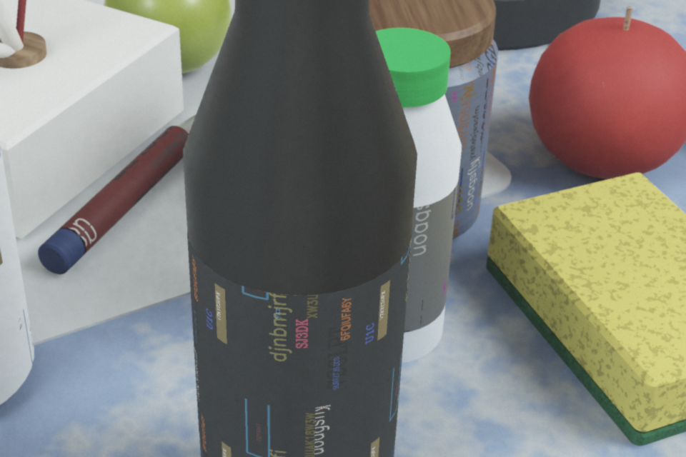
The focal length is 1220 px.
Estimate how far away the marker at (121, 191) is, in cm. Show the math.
Actual size ≈ 1.4 cm
Edges: (110, 180), (134, 205)
Size in pixels = √((134 − 110)² + (205 − 180)²) = 35 px
Distance from the camera = focal length × actual size ÷ size in pixels = 1220 × 1.4 ÷ 35 = 48.8 cm
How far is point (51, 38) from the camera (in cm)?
54.5
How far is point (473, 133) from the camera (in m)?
0.476
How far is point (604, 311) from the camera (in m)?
0.430
